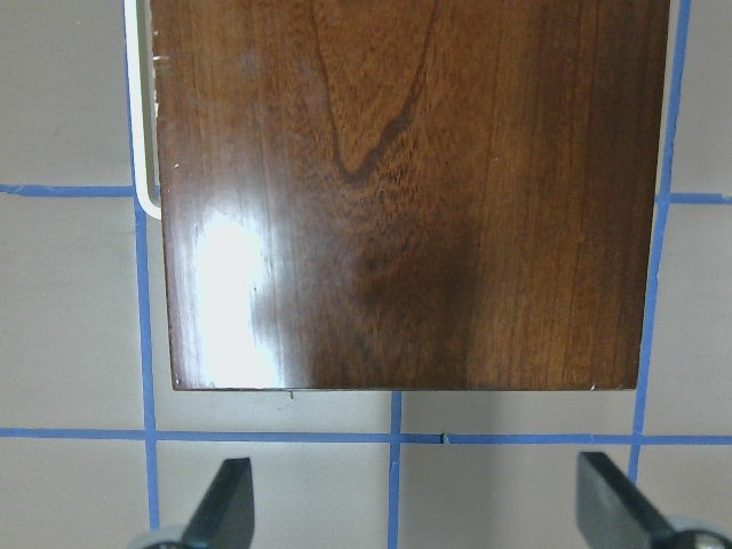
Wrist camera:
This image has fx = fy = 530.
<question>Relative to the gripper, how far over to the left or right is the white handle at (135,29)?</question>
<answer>Just about 6.0 inches to the left.</answer>
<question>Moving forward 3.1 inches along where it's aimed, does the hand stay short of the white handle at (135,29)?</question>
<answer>Yes.</answer>
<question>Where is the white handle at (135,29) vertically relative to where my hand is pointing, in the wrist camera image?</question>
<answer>It's 7.3 inches up.</answer>
